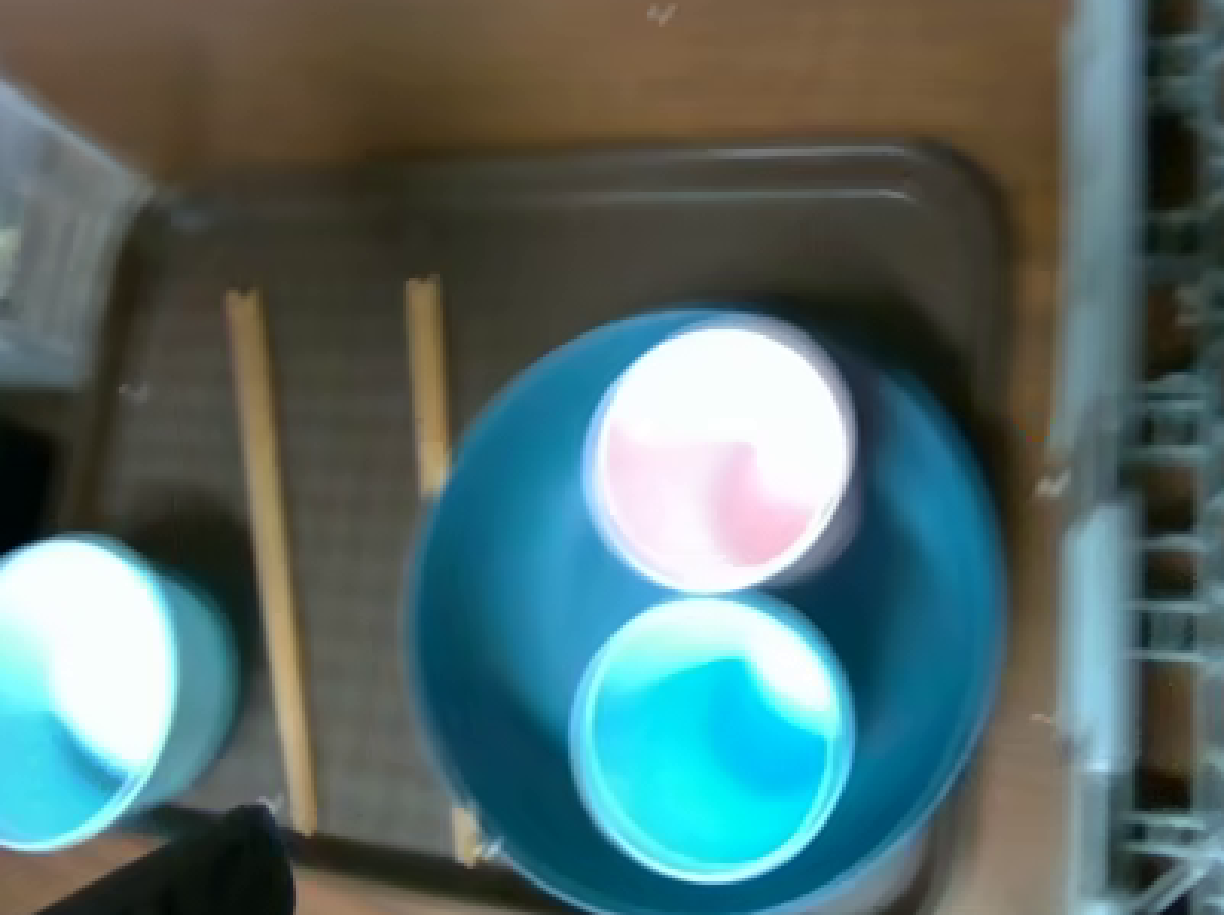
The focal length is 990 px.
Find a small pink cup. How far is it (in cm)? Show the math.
Pixel: (727, 431)
Endpoints: (587, 485), (852, 426)
Span in the image = √((852 − 587)² + (485 − 426)²) = 271 px
Actual span ≈ 7.9 cm
Distance from the camera = focal length × actual span ÷ span in the image = 990 × 7.9 ÷ 271 = 28.9 cm
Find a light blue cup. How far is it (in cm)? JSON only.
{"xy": [80, 666], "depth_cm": 43.1}
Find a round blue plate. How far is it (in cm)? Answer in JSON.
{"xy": [523, 590], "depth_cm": 37.3}
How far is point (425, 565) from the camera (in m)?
0.347
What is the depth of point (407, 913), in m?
0.381
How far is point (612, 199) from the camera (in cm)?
40.7
